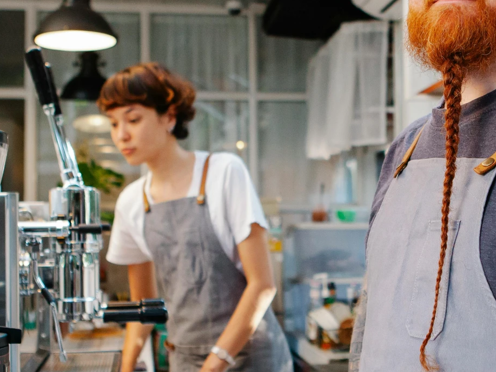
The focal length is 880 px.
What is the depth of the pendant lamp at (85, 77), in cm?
480.1
